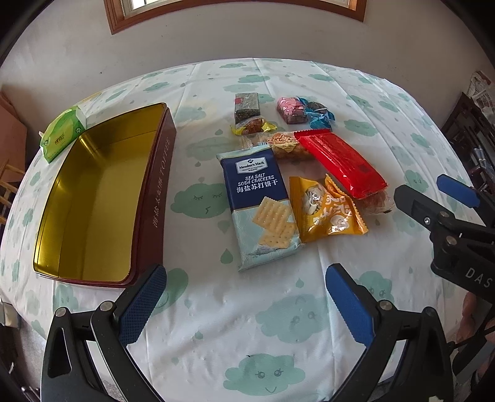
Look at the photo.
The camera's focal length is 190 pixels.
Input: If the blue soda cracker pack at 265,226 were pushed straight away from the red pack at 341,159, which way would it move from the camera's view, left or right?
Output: left
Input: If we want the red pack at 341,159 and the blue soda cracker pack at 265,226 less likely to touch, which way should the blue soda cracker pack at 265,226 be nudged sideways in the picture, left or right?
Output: left
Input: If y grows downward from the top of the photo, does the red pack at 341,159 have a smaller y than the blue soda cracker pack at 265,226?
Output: yes
